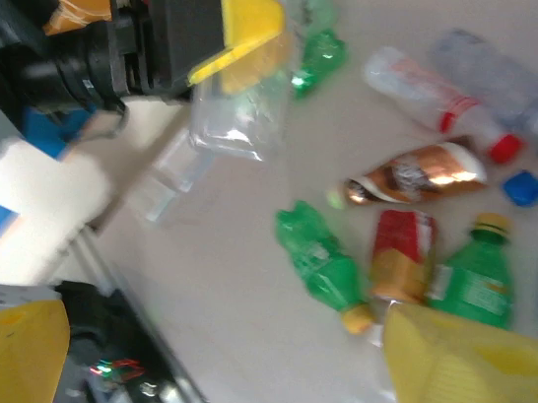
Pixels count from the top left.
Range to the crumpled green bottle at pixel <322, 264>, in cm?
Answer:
The camera is 40.1 cm from the crumpled green bottle at pixel <322, 264>.
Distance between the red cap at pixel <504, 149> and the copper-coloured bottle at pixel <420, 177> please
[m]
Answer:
approx 0.088 m
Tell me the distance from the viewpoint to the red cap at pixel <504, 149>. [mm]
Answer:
Somewhere near 387 mm.
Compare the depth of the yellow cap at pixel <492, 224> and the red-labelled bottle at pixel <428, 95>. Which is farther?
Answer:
The red-labelled bottle is further.
